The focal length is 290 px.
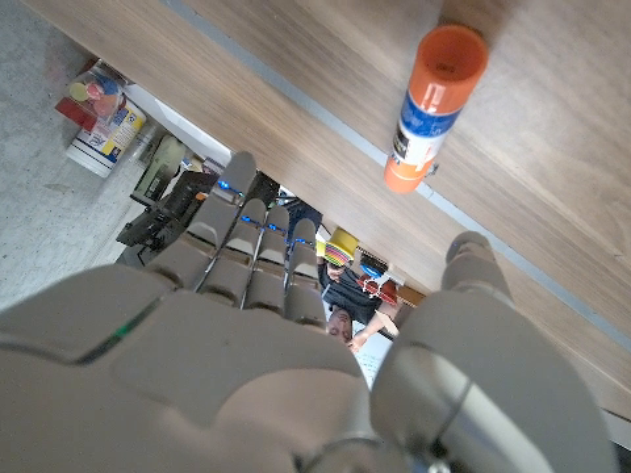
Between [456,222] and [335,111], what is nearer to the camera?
[335,111]

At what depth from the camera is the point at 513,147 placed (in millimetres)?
153

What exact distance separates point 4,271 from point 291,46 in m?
1.138

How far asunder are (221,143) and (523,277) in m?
0.434

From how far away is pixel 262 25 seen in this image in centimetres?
18.2

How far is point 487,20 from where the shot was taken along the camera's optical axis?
0.110 meters

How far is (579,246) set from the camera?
0.191 m

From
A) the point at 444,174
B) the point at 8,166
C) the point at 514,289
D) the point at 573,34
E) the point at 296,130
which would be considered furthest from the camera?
the point at 8,166

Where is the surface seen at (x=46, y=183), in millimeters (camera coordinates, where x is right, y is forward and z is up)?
(-753, 835, 137)

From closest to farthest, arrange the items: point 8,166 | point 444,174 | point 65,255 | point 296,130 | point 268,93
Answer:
point 444,174
point 268,93
point 296,130
point 8,166
point 65,255

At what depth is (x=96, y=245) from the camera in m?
1.276

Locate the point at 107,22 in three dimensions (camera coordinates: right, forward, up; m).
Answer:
(-0.217, 0.313, 0.206)

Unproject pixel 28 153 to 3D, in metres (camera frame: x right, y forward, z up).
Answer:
(-0.700, 0.729, 0.188)

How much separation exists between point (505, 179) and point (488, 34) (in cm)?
8.9

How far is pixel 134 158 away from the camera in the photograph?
961 mm

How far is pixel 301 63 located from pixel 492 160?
13.0cm

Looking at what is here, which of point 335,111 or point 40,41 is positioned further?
point 40,41

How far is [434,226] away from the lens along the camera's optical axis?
288 millimetres

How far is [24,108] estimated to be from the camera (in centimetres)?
66.3

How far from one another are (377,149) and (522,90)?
0.360 ft

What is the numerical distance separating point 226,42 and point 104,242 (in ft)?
4.704

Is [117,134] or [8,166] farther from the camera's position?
[117,134]

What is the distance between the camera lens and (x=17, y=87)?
62.7cm
